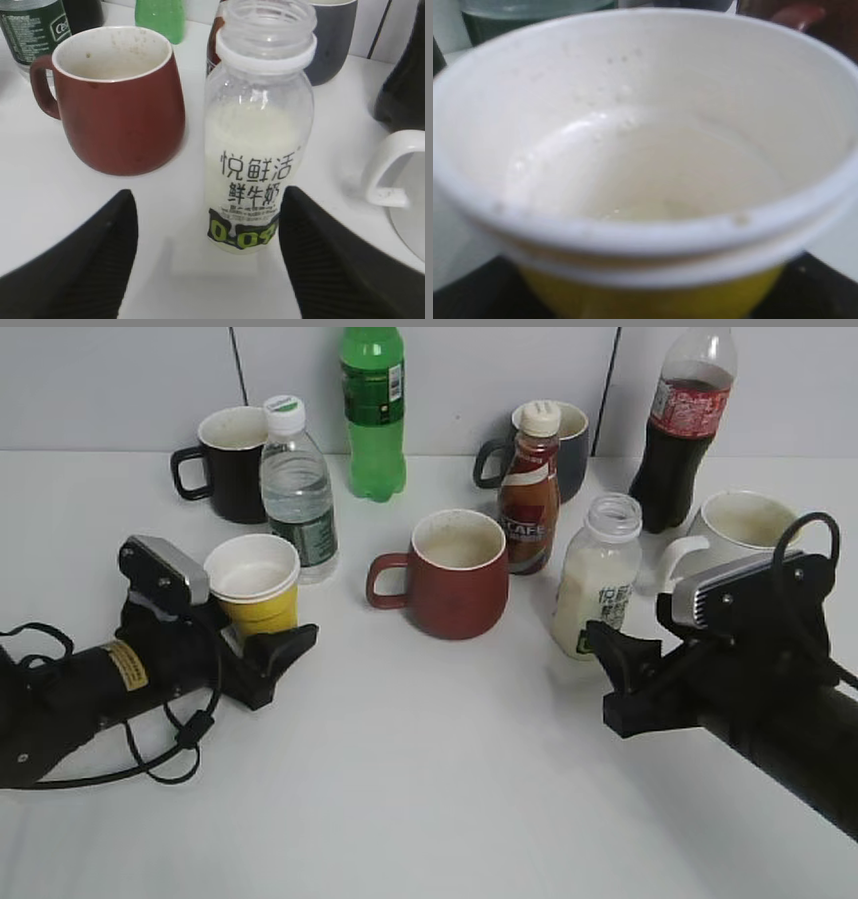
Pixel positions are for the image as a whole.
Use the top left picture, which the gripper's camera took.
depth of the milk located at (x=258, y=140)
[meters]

around 0.14 m

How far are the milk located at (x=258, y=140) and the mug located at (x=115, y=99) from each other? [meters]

around 0.10 m

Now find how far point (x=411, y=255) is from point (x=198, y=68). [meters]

around 0.27 m

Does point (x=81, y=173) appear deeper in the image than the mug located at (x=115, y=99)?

yes

